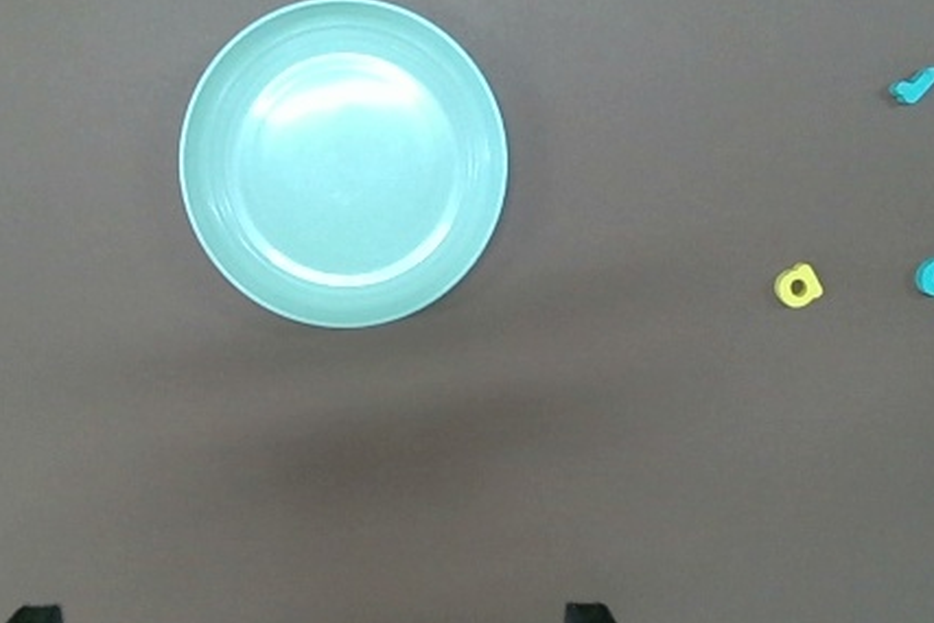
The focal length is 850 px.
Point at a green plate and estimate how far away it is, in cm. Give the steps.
Pixel: (344, 160)
Edges: (180, 162), (506, 162)
Size in pixels = 506 - 180 = 326 px
Real size ≈ 19.6 cm
Distance from the camera = focal length × real size / size in pixels = 850 × 19.6 / 326 = 51.1 cm
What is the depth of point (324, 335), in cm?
55.2
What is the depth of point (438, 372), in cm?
55.5
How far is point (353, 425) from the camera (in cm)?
56.3
